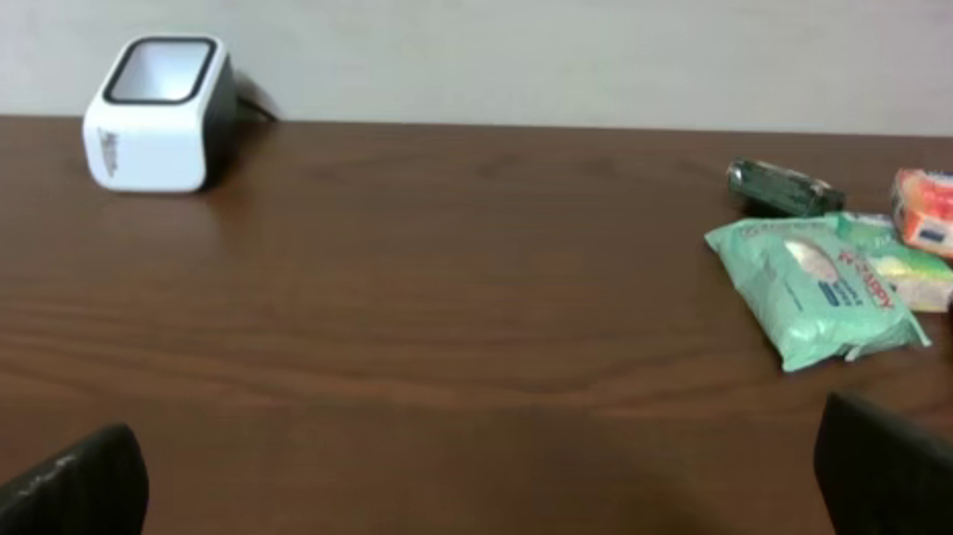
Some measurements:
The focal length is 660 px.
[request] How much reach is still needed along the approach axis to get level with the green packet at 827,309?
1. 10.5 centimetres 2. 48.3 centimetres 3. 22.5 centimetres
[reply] 3.
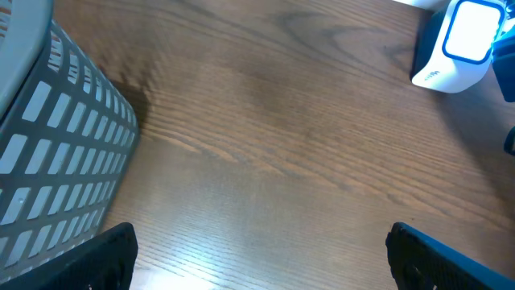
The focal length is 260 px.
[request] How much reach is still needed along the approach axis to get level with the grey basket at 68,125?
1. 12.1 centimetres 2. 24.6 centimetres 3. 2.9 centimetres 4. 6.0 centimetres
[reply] 1.
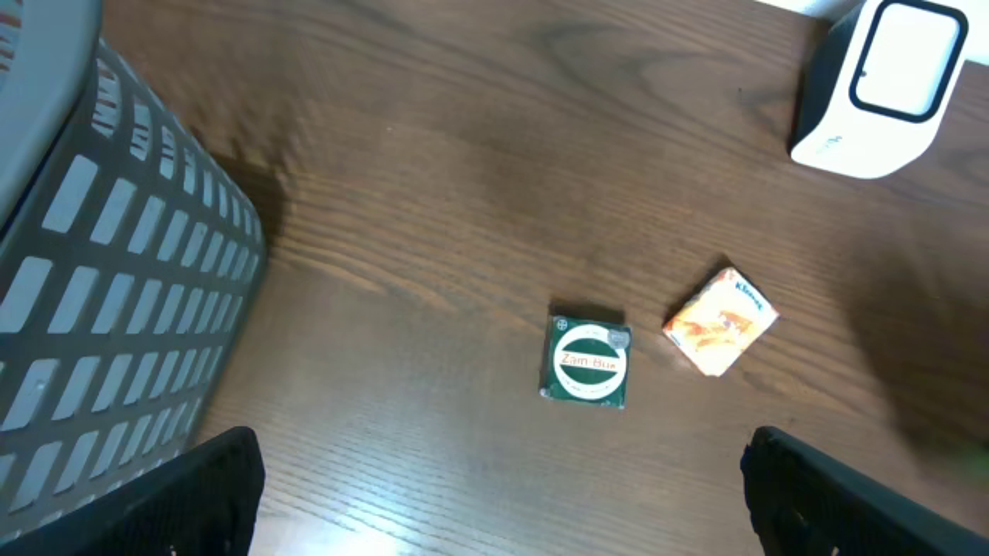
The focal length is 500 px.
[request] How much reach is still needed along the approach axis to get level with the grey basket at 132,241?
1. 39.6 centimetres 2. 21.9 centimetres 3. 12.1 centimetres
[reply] 3.
